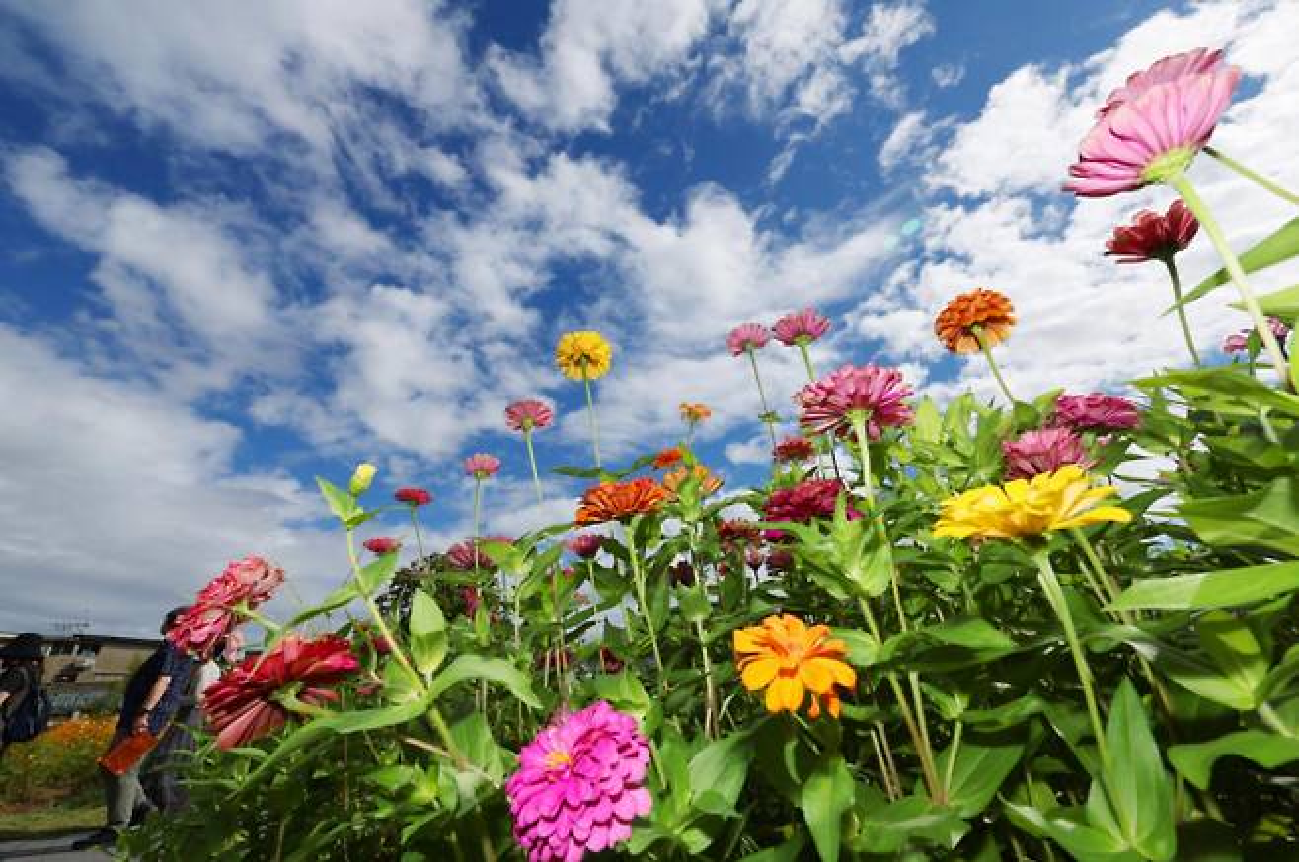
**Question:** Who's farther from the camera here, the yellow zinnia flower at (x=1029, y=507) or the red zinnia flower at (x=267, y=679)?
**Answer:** It would be the red zinnia flower.

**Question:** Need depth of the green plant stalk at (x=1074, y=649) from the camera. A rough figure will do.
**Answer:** 33 centimeters from the camera.

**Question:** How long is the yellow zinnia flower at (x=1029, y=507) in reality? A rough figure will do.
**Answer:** 8 centimeters.

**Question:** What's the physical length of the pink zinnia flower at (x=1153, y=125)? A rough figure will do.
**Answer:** Best guess, 9 centimeters.

